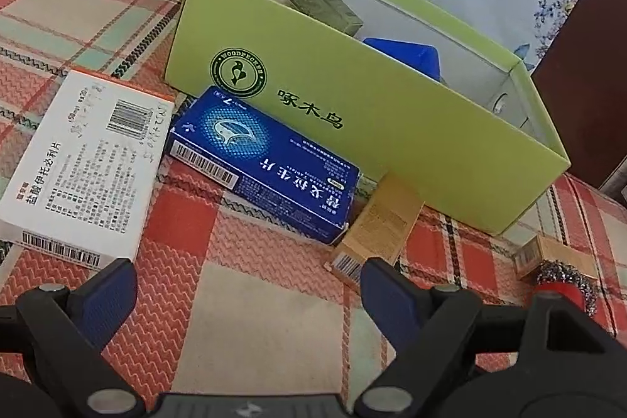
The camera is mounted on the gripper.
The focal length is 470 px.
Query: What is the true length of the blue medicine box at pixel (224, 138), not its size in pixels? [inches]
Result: About 4.3 inches.
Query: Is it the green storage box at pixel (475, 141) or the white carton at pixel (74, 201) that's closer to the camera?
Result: The white carton.
